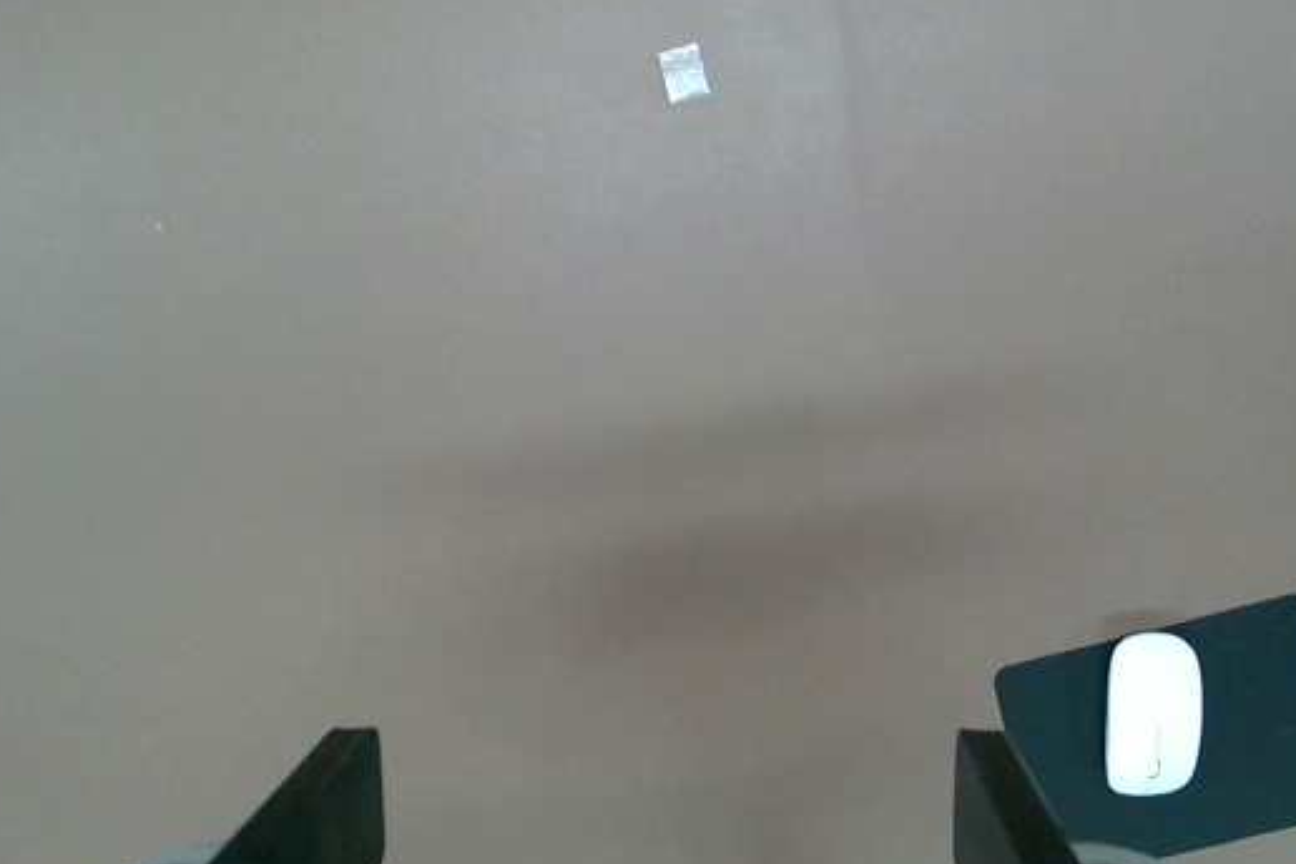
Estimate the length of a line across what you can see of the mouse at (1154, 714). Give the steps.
Actual size ≈ 5.8 cm
Endpoints: (1108, 714), (1201, 714)
Size in the image = 1201 − 1108 = 93 px
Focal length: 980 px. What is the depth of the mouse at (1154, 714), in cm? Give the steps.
Distance from the camera = focal length × actual size / size in the image = 980 × 5.8 / 93 = 61.1 cm
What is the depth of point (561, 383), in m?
0.595
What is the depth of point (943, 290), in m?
0.583
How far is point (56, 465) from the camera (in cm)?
60.8
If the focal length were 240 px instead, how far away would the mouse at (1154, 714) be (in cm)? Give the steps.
Distance from the camera = focal length × actual size / size in the image = 240 × 5.8 / 93 = 15.0 cm
